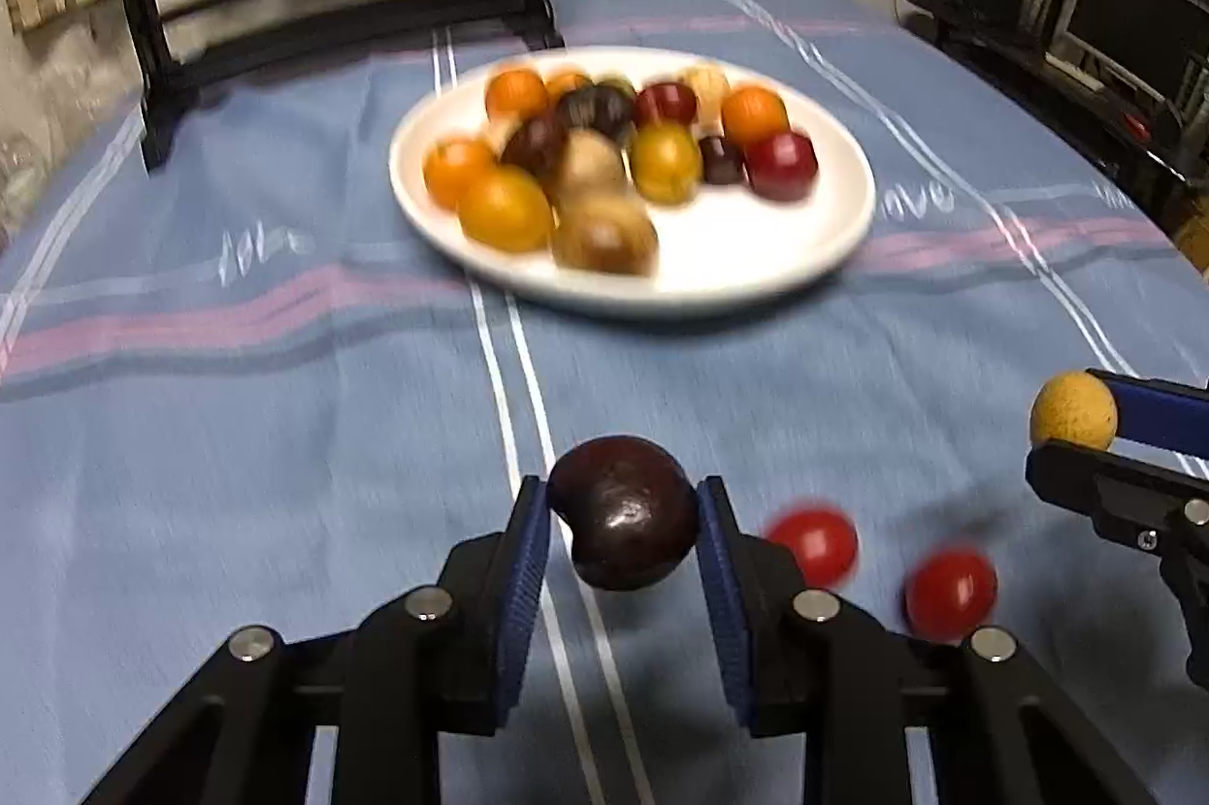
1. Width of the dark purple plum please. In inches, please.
1.0 inches
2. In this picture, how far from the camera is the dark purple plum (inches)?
4.3 inches
